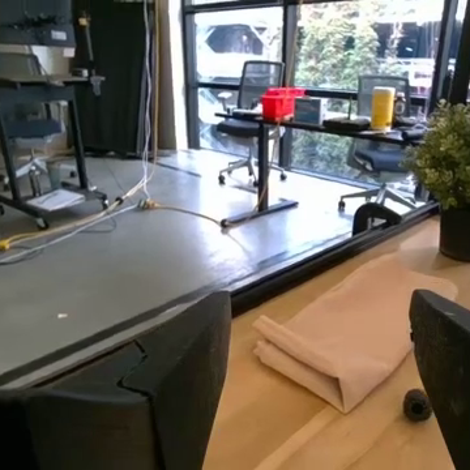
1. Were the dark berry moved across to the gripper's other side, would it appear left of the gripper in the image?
yes
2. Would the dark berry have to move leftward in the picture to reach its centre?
yes
